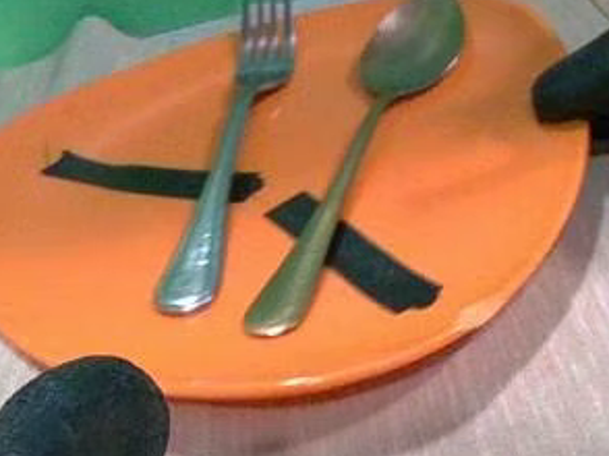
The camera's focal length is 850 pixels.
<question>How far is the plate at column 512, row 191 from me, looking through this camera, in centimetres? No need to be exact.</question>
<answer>Somewhere near 26 centimetres.</answer>
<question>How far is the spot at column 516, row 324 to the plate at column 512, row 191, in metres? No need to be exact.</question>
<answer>I'd say 0.05 metres.</answer>
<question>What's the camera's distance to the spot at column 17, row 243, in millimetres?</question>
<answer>290 millimetres, roughly.</answer>
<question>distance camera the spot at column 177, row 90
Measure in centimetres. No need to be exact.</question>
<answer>Maybe 36 centimetres.</answer>
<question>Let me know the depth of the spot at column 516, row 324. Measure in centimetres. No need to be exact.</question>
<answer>It's about 23 centimetres away.</answer>
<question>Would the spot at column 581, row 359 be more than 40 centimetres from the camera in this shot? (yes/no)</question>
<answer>No.</answer>
